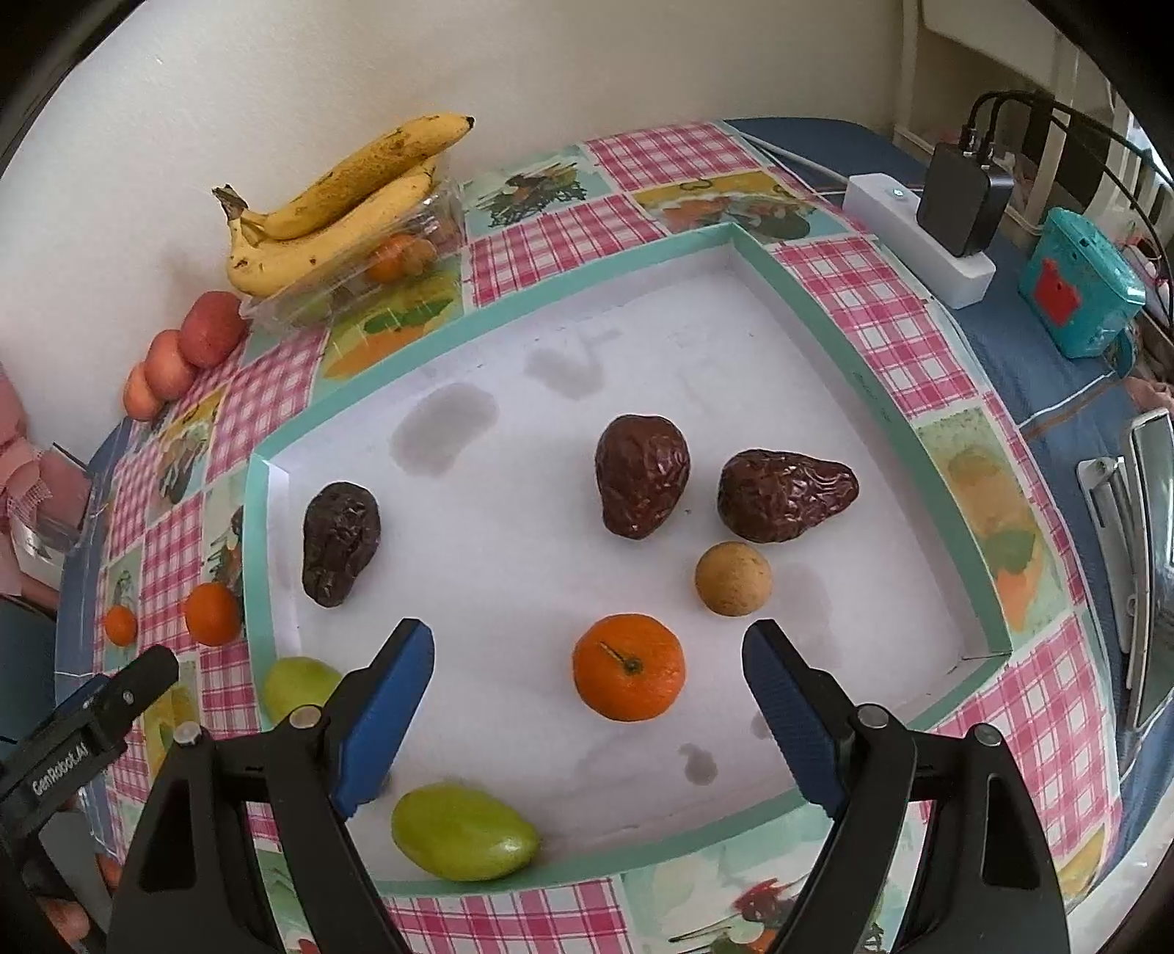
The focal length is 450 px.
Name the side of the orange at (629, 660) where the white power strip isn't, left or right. left
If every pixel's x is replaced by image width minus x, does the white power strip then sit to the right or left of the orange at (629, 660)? left
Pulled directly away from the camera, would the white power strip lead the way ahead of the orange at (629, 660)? yes
